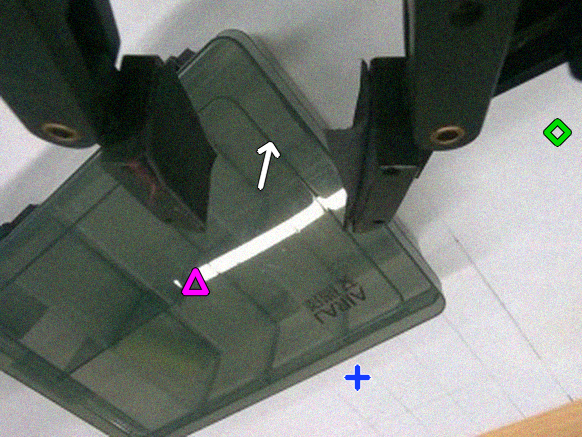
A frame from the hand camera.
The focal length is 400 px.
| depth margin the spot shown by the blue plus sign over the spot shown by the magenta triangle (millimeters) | 75 |
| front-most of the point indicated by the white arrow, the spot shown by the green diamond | point indicated by the white arrow |
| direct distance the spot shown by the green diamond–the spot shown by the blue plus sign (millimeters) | 182 |
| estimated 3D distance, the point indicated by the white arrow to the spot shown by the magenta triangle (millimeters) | 76 |
